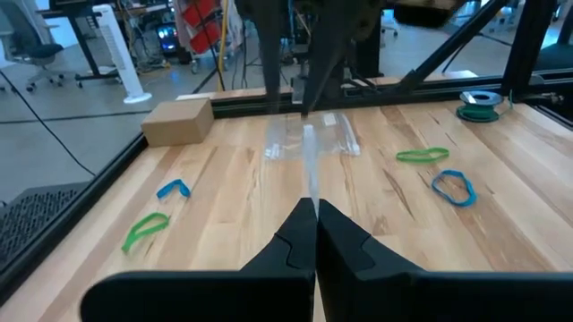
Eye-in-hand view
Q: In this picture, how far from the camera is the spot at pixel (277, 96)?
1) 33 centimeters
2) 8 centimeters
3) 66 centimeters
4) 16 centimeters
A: 4
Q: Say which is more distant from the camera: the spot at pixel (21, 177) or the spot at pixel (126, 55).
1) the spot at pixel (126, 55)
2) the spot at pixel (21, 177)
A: 1
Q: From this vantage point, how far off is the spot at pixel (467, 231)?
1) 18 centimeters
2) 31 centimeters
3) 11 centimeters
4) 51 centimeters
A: 2
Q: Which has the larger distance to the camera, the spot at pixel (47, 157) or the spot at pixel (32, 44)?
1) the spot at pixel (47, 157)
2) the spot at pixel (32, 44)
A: 2
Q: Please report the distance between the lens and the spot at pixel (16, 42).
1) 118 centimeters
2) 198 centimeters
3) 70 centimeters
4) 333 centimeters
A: 4
